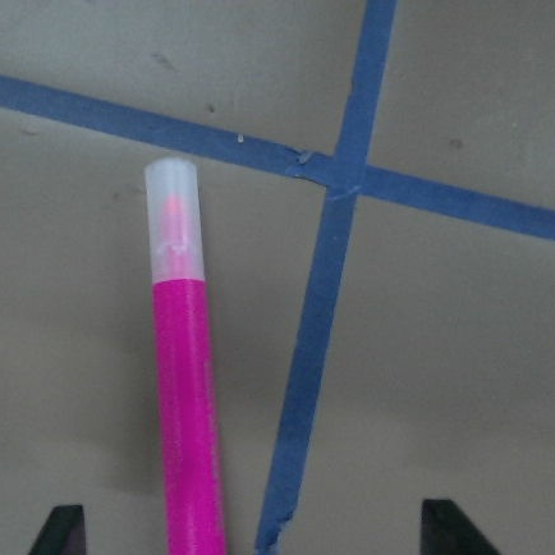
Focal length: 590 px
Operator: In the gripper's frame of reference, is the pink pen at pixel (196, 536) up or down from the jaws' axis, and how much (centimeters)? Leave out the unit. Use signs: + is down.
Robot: +0.4
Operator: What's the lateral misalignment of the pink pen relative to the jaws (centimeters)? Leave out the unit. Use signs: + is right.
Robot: -1.4
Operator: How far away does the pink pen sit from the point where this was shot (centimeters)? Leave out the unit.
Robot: 16.0
